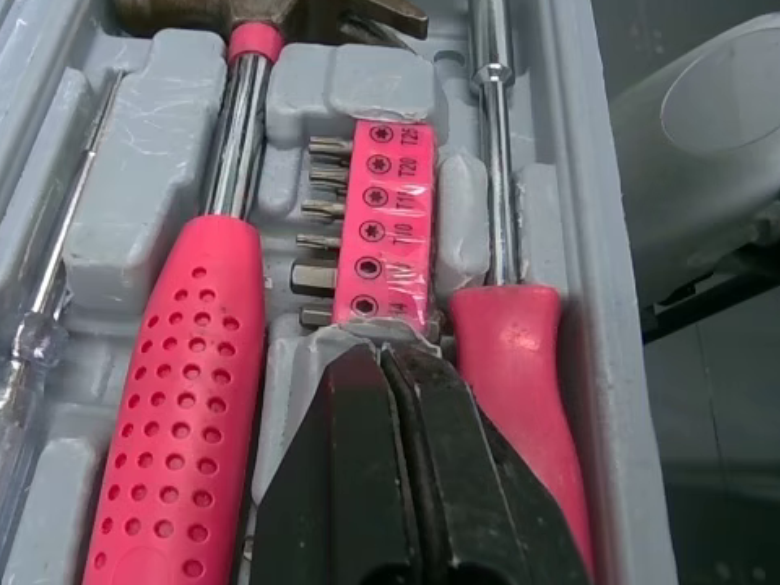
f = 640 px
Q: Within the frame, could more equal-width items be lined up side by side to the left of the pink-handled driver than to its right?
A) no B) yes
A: B)
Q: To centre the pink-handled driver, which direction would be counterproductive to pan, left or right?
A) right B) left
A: B)
